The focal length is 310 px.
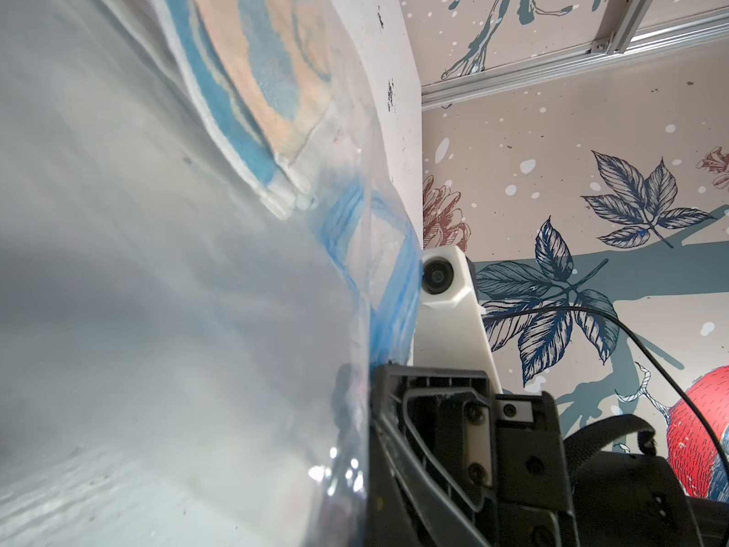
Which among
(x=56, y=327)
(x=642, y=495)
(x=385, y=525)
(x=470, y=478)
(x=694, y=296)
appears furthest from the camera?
(x=694, y=296)

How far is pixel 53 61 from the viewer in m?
0.084

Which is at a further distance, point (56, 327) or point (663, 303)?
point (663, 303)

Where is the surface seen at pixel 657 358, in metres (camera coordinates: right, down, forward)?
(0.532, 0.144, 0.577)

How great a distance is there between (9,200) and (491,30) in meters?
0.833

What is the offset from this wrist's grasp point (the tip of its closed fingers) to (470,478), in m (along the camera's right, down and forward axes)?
(0.044, 0.026, 0.026)

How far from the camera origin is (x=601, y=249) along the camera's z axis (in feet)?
2.054

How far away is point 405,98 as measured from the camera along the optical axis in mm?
579

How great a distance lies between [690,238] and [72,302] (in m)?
0.839

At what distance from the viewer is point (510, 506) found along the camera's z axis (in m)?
0.120

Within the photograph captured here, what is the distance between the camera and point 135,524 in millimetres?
106

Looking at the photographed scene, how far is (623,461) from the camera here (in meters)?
0.169

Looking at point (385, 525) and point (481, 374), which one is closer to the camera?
point (385, 525)

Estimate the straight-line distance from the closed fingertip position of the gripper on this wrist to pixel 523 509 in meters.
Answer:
0.074

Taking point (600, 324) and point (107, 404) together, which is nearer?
point (107, 404)

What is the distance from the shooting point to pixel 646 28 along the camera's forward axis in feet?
2.107

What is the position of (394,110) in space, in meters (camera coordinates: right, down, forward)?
(0.048, -0.247, 0.495)

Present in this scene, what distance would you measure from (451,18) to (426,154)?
270mm

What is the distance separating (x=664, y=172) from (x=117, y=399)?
0.861m

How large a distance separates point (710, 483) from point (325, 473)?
2.652 feet

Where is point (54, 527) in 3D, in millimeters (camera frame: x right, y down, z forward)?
(-88, 68, 86)

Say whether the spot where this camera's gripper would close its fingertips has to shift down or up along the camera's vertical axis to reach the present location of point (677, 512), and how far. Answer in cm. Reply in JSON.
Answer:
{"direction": "down", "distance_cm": 5.5}

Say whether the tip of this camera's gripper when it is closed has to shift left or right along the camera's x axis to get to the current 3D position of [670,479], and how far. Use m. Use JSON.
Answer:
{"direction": "right", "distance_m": 0.152}

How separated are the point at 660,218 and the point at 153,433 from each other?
2.675ft

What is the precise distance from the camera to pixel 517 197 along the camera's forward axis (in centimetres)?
70.5

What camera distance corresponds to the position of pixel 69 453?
8.9cm

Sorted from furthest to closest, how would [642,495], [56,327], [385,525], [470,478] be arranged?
[642,495] > [470,478] > [56,327] > [385,525]
